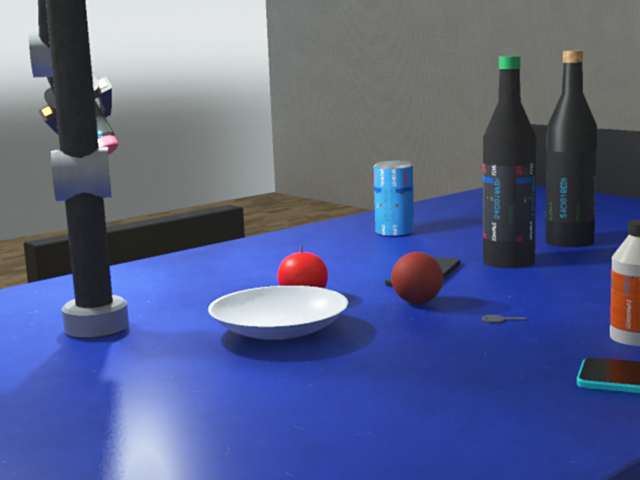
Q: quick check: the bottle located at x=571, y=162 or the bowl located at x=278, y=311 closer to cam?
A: the bowl
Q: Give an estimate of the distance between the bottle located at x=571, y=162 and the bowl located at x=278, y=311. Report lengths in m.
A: 0.55 m
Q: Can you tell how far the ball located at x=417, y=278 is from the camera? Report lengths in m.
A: 1.20 m
